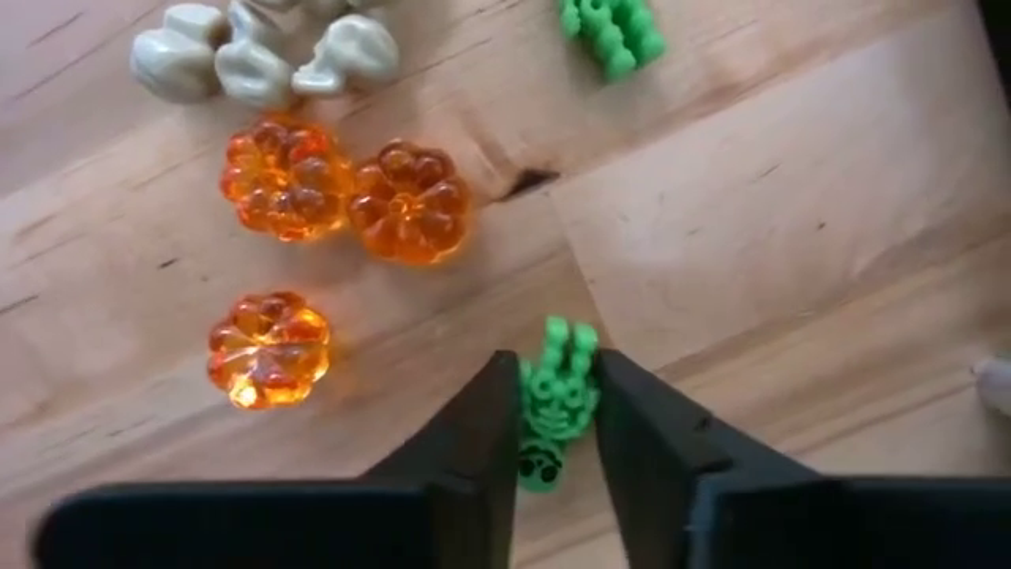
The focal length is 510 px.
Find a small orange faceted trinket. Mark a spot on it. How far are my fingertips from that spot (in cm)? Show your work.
Where the fingertips would meet: at (564, 370), depth ≈ 10.9 cm
Small orange faceted trinket: at (269, 362), depth ≈ 9.7 cm
Forward = object depth - fingertip depth = 9.7 - 10.9 = -1.2 cm
Right of the fingertips ≈ -5.7 cm
Down from the fingertips ≈ -0.3 cm
Straight-line distance = √(forward² + right² + down²) = √((-1.2)² + (-5.7)² + (-0.3)²) = 5.8 cm
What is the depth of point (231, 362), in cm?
9.7
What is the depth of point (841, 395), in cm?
10.1
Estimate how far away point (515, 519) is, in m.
0.111
